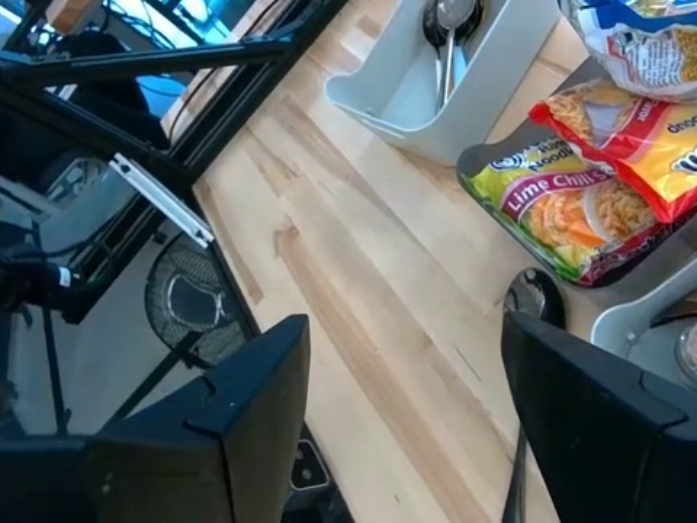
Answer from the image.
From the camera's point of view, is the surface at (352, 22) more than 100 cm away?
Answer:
No
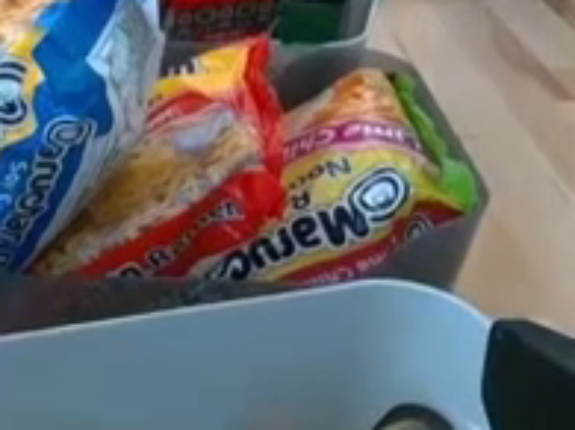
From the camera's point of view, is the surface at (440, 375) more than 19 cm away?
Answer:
Yes
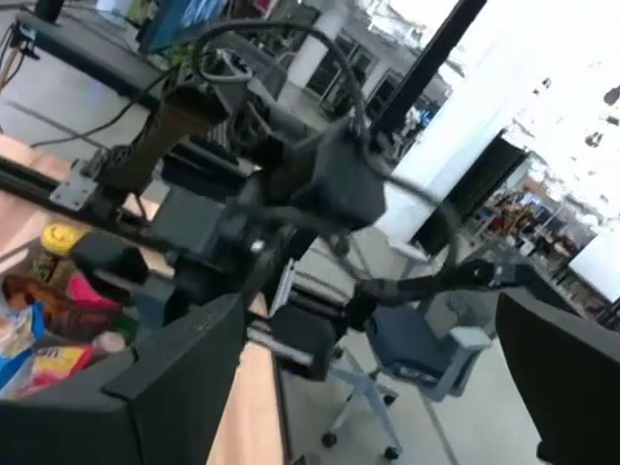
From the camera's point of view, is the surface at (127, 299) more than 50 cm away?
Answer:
No
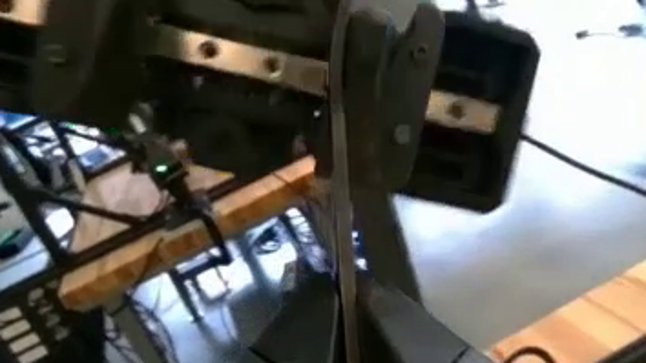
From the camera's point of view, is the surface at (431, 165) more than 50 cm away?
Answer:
No
